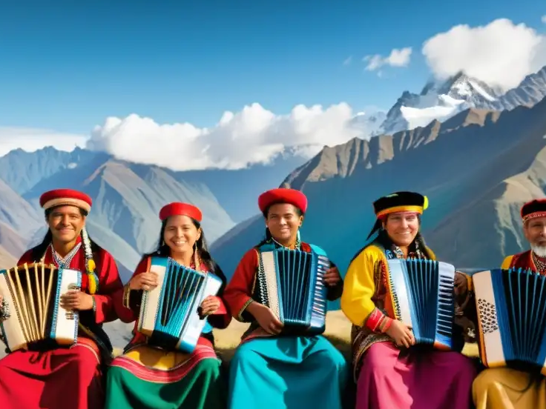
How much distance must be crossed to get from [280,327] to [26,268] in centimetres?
213

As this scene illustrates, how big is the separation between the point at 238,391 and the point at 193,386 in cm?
39

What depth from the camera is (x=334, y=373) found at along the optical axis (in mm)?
4389

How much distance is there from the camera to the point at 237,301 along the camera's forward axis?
4859 millimetres

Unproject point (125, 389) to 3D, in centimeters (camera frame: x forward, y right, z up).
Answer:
(426, -115, -145)

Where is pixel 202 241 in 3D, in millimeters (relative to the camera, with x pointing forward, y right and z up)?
(5212, -670, -361)

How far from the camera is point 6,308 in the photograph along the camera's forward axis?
4454mm

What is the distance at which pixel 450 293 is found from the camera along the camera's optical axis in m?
4.42

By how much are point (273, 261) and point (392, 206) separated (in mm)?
1158

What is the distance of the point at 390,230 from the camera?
484 centimetres

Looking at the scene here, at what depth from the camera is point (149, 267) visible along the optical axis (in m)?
4.55

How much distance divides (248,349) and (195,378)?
0.48 m

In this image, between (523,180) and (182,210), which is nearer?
(182,210)

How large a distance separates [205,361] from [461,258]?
70.7 m

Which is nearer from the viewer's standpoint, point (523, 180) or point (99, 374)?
point (99, 374)

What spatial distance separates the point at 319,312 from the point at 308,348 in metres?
0.32

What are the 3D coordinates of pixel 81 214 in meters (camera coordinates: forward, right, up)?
(5.15, -1.77, -0.10)

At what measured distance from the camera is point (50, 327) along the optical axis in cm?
450

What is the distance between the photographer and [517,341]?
4033 mm

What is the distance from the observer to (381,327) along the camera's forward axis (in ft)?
14.4

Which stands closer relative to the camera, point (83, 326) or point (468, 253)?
point (83, 326)
